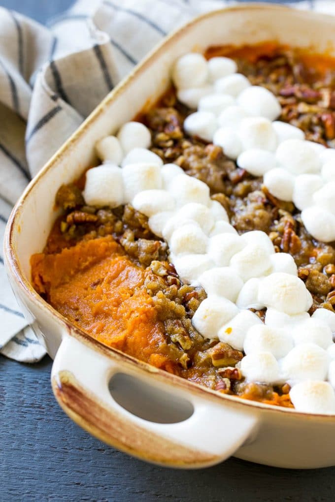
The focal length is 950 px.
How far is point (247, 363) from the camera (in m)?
0.305
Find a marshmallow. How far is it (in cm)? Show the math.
Position in the image: (284, 293)
Opposite edges: (259, 284), (312, 302)
Apparent size = √((312 - 259)² + (302 - 284)²) = 56 px
True size ≈ 1.9 cm
Distance from the camera = focal length · true size / apparent size = 950 · 1.9 / 56 = 32.2 cm
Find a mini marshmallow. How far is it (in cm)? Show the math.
Position in the image: (267, 341)
Opposite edges: (245, 337), (292, 344)
Apparent size = √((292 - 245)² + (344 - 337)²) = 48 px
True size ≈ 1.6 cm
Distance from the camera = focal length · true size / apparent size = 950 · 1.6 / 48 = 31.7 cm
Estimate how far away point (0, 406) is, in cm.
33.6
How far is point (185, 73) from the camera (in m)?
0.416
